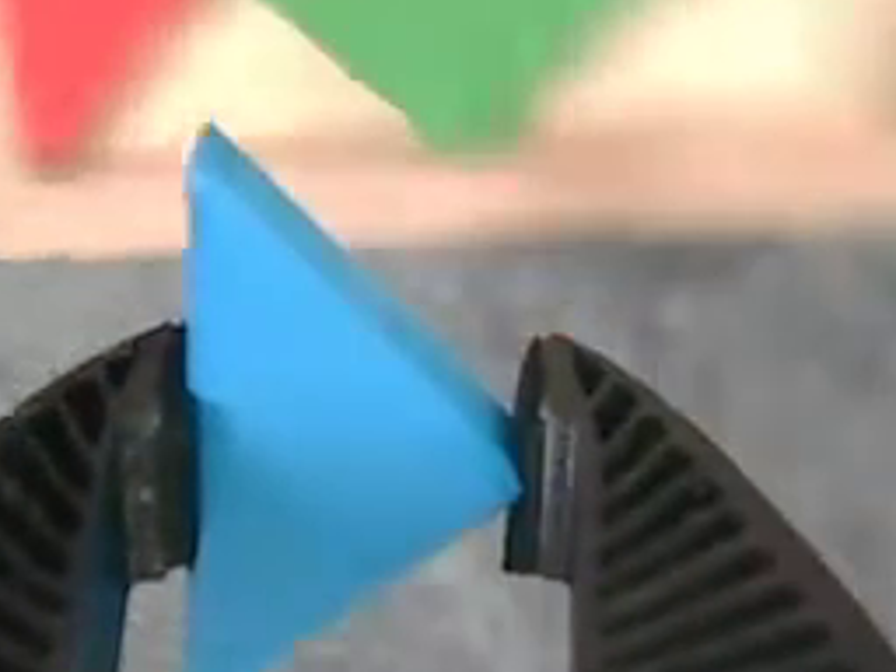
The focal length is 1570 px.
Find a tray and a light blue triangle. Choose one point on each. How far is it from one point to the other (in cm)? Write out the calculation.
Tray: at (453, 211), depth ≈ 18.3 cm
Light blue triangle: at (295, 505), depth ≈ 12.4 cm
Offset across the image ≈ 2.5 cm
Depth offset = 18.3 − 12.4 = 5.9 cm
Total distance = √(offset across the image² + depth offset²) = √(2.5² + 5.9²) = 6.4 cm
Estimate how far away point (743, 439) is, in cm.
20.8
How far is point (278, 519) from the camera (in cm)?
12.5
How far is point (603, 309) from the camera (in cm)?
19.9
